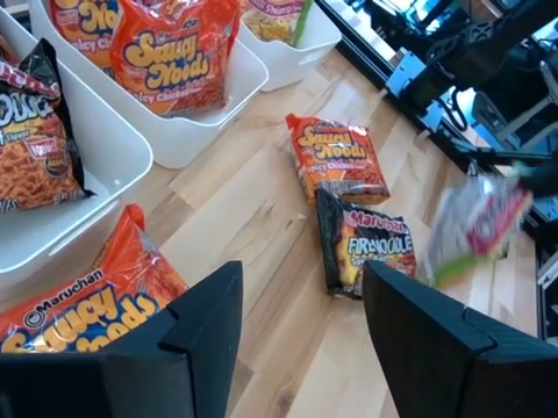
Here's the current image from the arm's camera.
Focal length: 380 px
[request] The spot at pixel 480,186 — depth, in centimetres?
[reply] 34.5
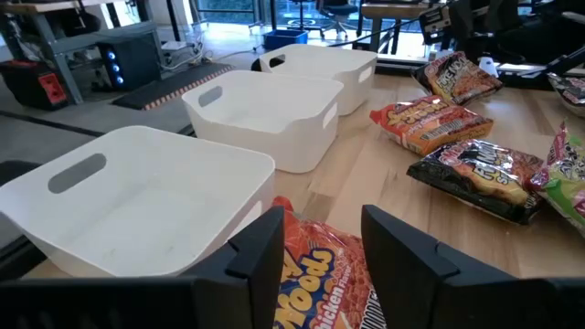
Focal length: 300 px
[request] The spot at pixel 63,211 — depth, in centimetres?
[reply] 27.6
